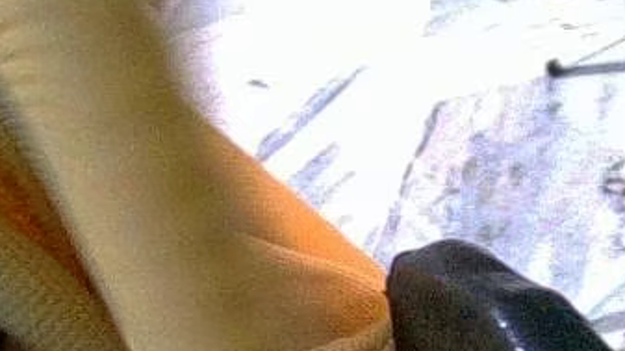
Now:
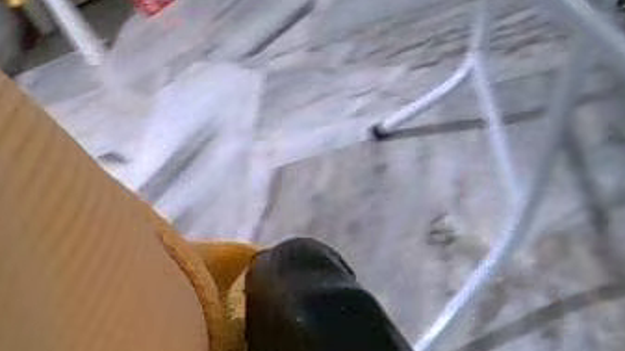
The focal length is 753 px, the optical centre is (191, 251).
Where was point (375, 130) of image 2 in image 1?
[552, 66]
